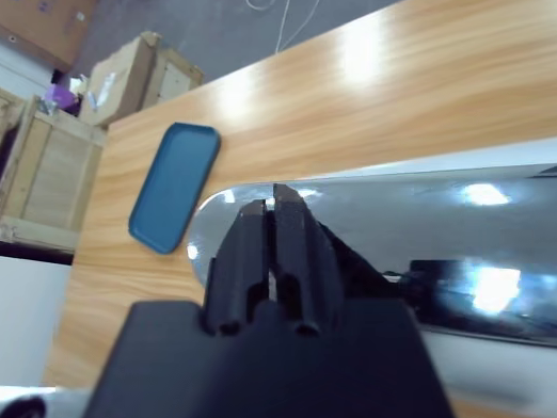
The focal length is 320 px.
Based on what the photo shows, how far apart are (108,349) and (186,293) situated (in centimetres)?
21.7

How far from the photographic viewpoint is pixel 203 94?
0.605m

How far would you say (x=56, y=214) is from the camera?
0.935 m

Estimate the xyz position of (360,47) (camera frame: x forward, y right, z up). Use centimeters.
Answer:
(42.7, 10.6, 21.0)

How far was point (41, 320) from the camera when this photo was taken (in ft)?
2.401

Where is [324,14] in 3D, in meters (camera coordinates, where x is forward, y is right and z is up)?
(1.572, 0.221, 0.929)

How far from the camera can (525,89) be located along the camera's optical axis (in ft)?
0.996

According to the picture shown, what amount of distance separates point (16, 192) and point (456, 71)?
1053 millimetres

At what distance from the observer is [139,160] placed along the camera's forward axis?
2.207 ft

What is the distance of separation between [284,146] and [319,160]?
0.213 ft

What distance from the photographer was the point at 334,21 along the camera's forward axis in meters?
1.518

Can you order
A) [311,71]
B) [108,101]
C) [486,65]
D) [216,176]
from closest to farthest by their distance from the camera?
[486,65] < [311,71] < [216,176] < [108,101]

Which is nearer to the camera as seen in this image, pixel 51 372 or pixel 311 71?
pixel 311 71

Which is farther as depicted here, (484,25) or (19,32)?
(19,32)

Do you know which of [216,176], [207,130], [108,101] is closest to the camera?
[216,176]

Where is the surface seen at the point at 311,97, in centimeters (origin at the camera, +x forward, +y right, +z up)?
(45.0, 4.5, 15.4)

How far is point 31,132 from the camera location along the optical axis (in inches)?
35.55

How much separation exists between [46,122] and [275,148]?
33.75 inches

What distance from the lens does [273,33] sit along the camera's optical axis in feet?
5.733

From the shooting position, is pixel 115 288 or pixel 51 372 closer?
pixel 115 288

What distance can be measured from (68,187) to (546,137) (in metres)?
1.124

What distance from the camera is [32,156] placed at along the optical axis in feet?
2.951

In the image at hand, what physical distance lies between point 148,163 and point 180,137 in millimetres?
99
